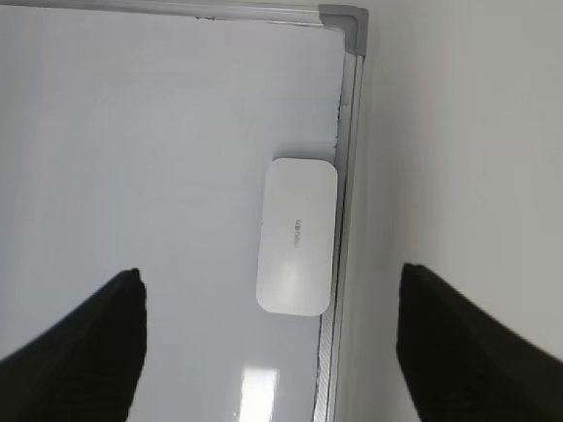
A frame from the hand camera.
[request] Straight-line distance, the spot at pixel (284,302) to the spot at pixel (544,148) in cm?
[reply] roughly 26.5 centimeters
[request] what depth is the spot at pixel (133,378) at
Give it in cm.
[reply] roughly 11.1 centimeters
[request] Is the spot at pixel (28,49) nearer the camera than the spot at pixel (275,400), or is it the reverse?
[reply] the spot at pixel (275,400)
[request] What is the depth value of the spot at pixel (284,302) in cm?
[reply] roughly 41.6 centimeters
[request] what depth is the spot at pixel (544,148) at
Give it in cm.
[reply] roughly 42.7 centimeters
